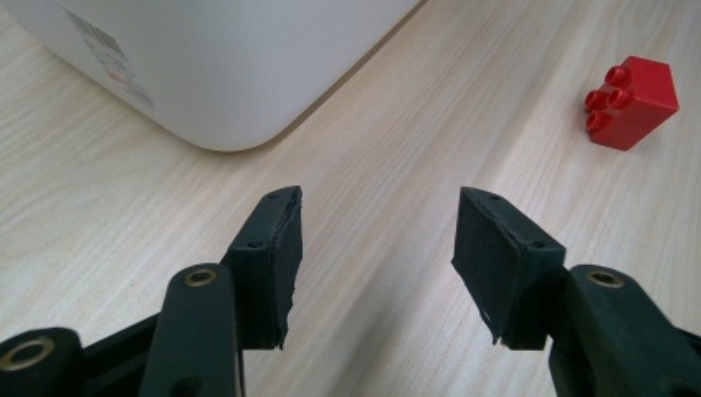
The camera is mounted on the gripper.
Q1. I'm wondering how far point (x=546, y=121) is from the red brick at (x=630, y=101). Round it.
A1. 0.04 m

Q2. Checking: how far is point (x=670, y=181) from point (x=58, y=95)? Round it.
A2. 0.31 m

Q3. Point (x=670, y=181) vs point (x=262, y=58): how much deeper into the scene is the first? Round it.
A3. 0.05 m

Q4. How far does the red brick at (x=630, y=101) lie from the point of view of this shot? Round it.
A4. 0.16 m

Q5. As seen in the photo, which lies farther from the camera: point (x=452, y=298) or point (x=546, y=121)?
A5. Point (x=546, y=121)

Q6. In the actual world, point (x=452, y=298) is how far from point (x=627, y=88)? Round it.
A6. 0.13 m

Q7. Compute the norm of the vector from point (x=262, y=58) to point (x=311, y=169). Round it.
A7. 0.06 m

